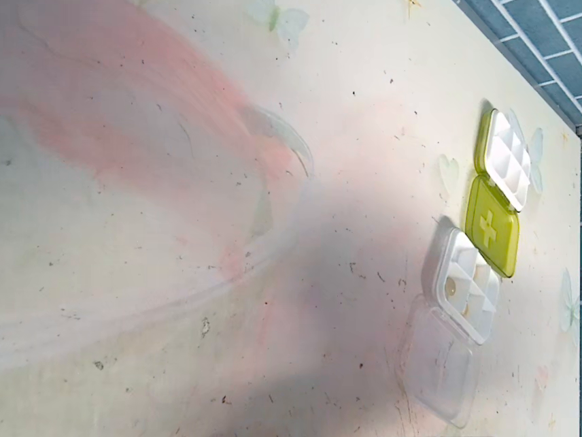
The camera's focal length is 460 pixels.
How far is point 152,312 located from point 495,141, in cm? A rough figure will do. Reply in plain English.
The estimated distance from point 495,141 to point 152,312 is 34 centimetres.
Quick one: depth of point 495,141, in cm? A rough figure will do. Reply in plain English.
The depth of point 495,141 is 42 centimetres.
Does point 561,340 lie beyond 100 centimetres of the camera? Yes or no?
No
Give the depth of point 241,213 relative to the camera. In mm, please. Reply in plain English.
The z-distance from the camera to point 241,213 is 254 millimetres.
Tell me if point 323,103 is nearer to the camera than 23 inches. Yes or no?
Yes
